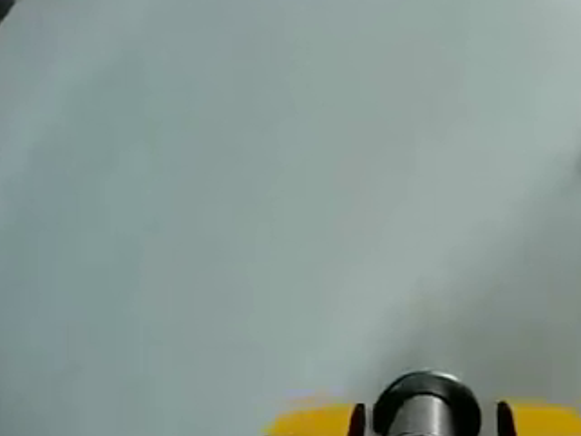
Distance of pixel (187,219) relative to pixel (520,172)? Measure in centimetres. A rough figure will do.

Close to 16 centimetres.

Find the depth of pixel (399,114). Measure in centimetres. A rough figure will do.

It's about 17 centimetres away.

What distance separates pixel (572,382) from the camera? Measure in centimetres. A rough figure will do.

Around 11 centimetres.

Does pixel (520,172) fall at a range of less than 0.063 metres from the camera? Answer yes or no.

no

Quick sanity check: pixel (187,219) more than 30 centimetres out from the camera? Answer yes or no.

no

